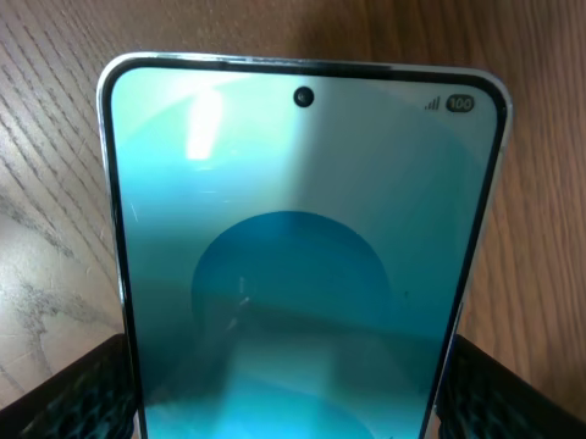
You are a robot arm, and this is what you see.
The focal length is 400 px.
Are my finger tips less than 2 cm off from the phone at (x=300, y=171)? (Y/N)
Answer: N.
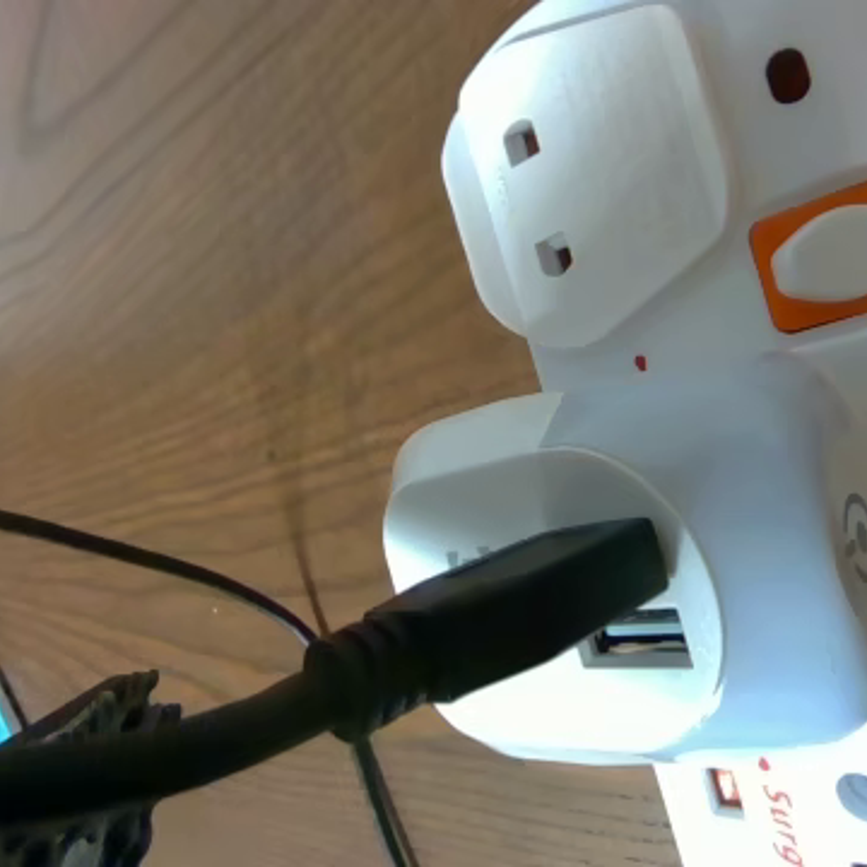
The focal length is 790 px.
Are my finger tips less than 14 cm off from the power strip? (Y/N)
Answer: Y.
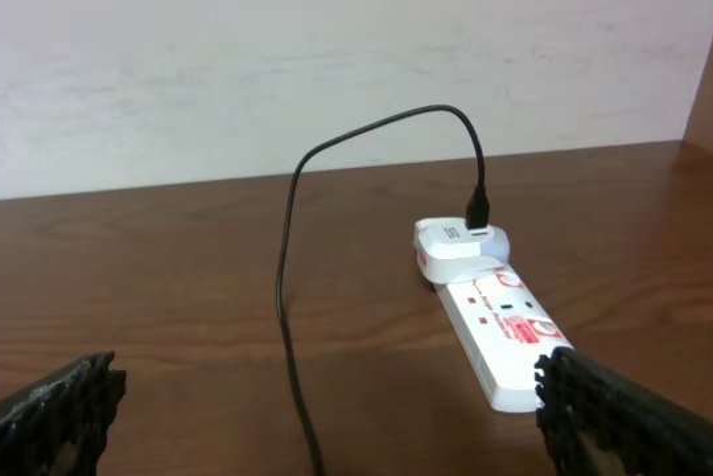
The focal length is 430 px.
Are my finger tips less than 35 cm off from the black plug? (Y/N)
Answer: Y.
